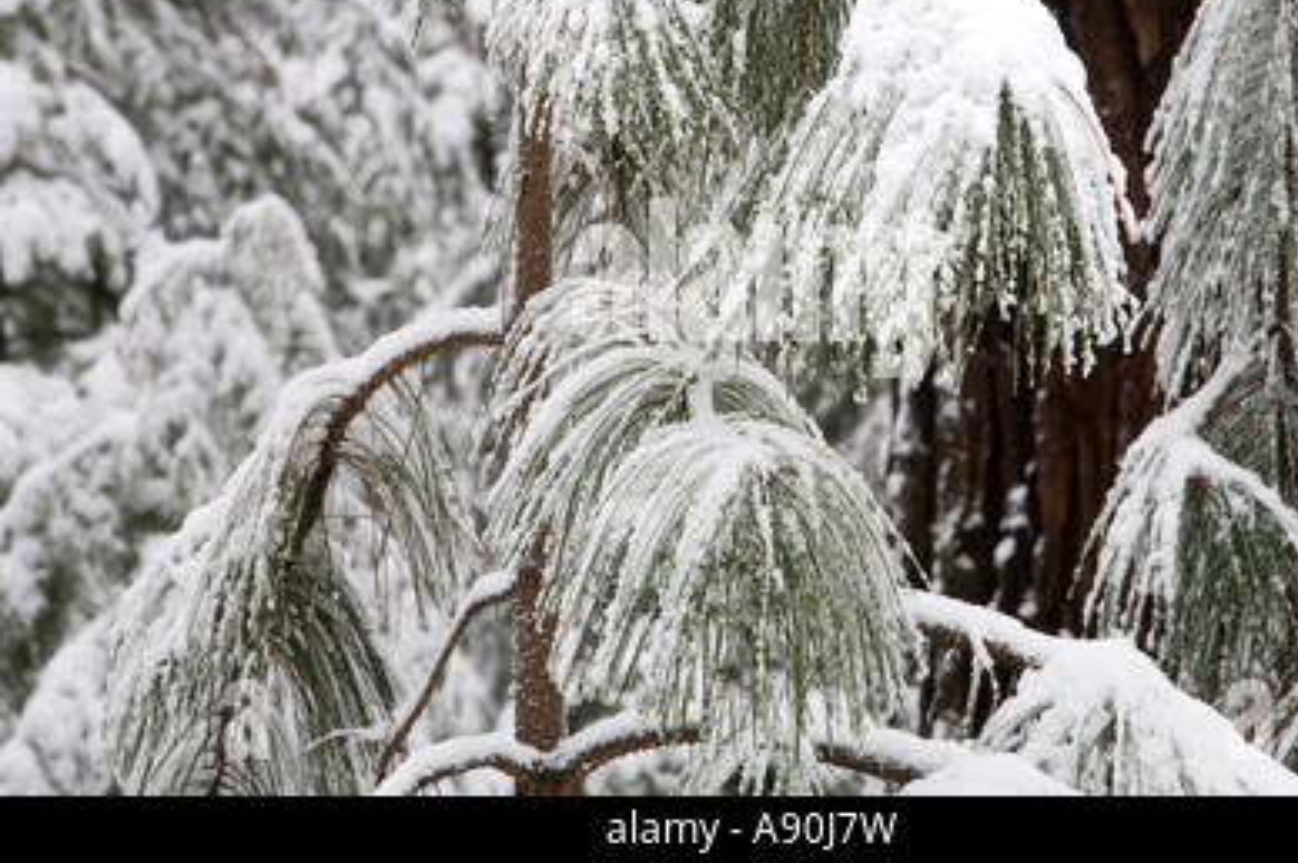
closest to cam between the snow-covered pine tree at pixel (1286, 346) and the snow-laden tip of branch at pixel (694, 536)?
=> The snow-laden tip of branch.
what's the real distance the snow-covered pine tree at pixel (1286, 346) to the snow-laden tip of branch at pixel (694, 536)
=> About 0.79 meters.
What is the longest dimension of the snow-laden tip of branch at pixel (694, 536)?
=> About 0.33 meters.
